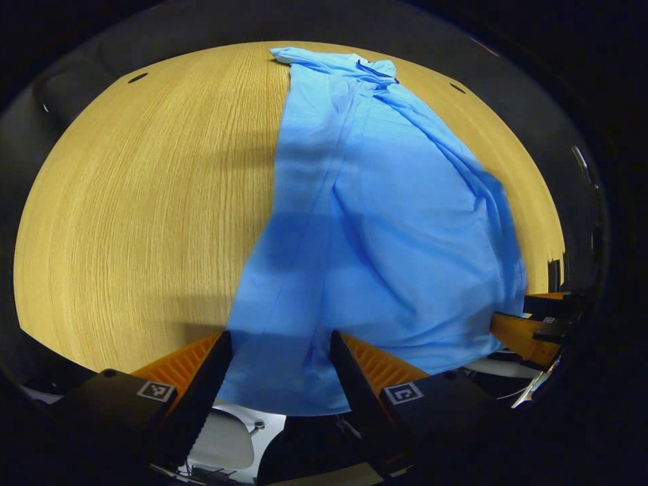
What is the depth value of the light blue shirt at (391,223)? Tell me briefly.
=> Maybe 16.7cm.
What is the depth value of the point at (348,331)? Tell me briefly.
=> Maybe 14.3cm.
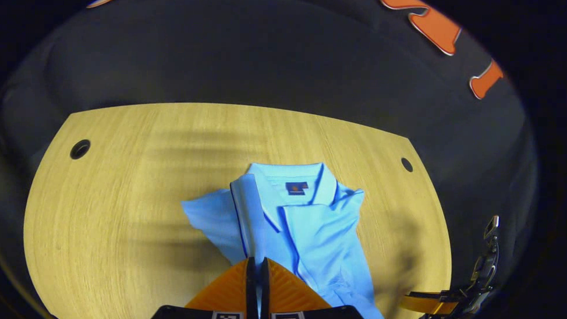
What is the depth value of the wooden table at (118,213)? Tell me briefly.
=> Maybe 19.4cm.
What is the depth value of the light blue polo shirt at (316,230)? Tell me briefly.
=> Maybe 27.1cm.
